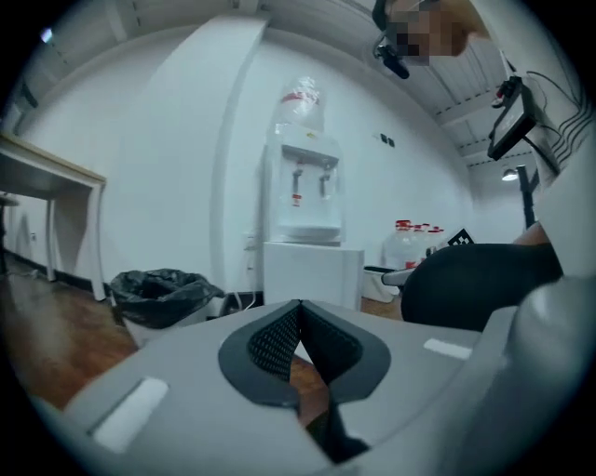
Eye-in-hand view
Could you tell me how far apart the surface at [218, 176] and the surface at [322, 161] really are? 45.1 centimeters
Is the surface at [260, 114] more in the foreground than the surface at [218, 176]? Answer yes or no. no
Camera-to-surface at [209, 176] range? 44.6 centimeters
Would you say the surface at [375, 267] sits under 56 centimeters away from the camera? Answer yes or no. no
closer one? the surface at [357, 177] / the surface at [322, 161] the surface at [322, 161]
